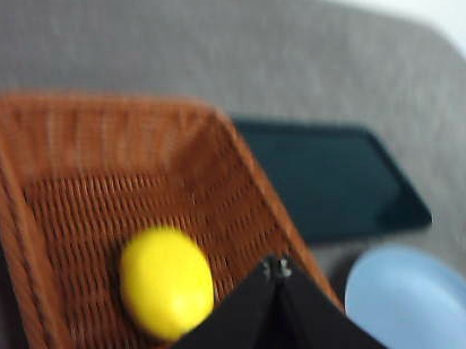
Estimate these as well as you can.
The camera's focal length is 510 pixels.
**Question:** I'm the arm. In my wrist camera, how far is the small bright yellow oval lemon seen at (x=165, y=282) above or below where I'm pointing?
**Answer:** down by 10 cm

**Question:** what sideways move puts the gripper in line with the small bright yellow oval lemon seen at (x=165, y=282)?
**Answer:** left by 7 cm

**Question:** What forward advance puts the fingertips level with the small bright yellow oval lemon seen at (x=165, y=282)?
**Answer:** 15 cm

